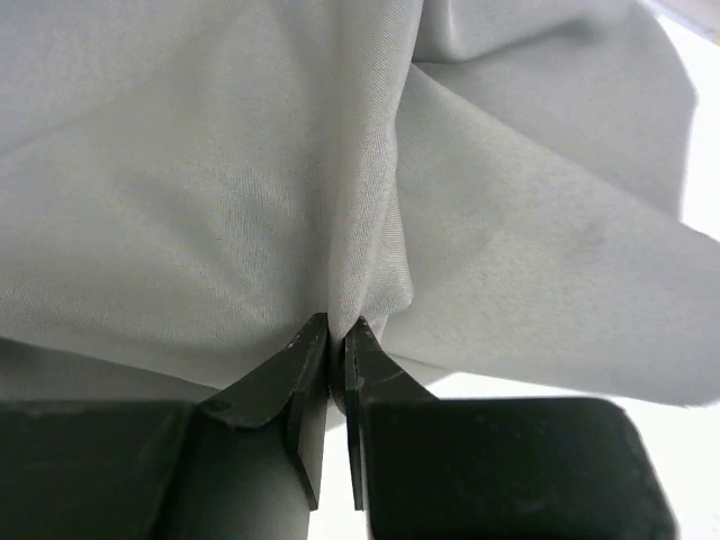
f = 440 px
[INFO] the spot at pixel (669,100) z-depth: 257 mm
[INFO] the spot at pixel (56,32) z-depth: 171 mm
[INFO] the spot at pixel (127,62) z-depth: 179 mm
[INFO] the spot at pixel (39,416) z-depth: 32 mm
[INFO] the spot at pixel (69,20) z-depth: 173 mm
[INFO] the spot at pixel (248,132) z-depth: 169 mm
